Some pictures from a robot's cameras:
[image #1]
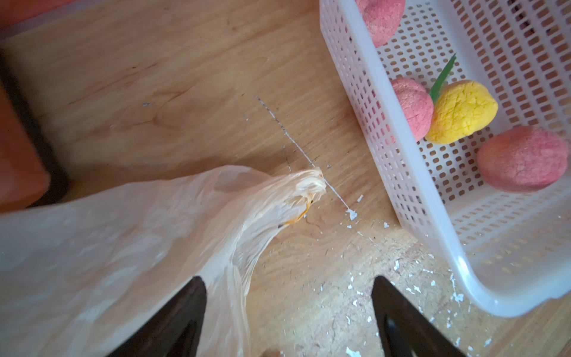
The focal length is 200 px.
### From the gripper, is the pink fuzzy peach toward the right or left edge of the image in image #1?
Right.

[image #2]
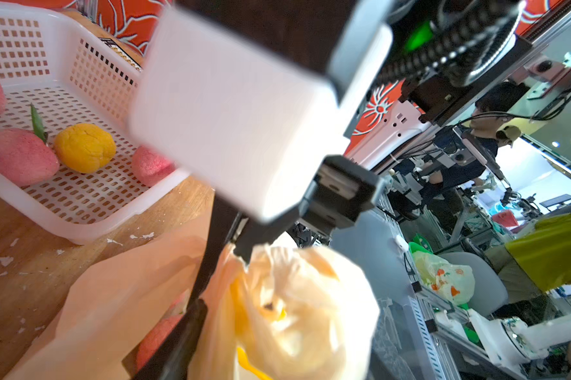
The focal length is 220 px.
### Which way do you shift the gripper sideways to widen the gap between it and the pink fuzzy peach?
Right.

